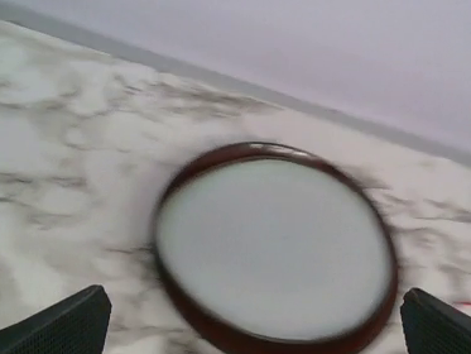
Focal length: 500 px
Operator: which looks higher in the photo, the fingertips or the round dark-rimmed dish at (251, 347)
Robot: The fingertips.
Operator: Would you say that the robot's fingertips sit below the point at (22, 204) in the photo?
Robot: Yes.
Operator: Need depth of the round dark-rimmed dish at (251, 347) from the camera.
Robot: 0.34 meters.
